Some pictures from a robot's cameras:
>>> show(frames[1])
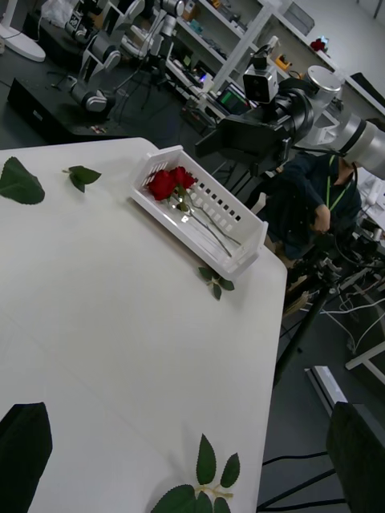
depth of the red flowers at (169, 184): 83.9 centimetres
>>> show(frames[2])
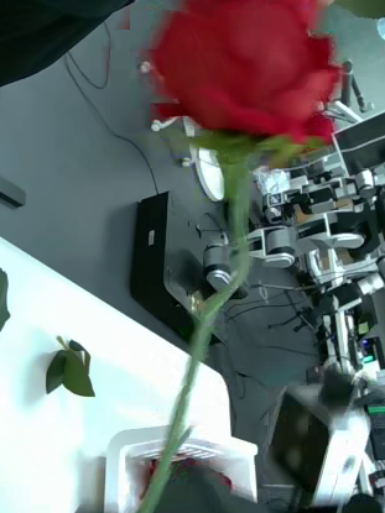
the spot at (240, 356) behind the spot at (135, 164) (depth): 51.8 centimetres
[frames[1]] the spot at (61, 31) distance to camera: 352.8 centimetres
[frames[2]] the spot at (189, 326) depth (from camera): 251.8 centimetres
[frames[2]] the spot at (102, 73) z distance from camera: 262.2 centimetres
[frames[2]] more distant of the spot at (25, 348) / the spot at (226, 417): the spot at (226, 417)
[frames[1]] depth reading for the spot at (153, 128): 357.4 centimetres
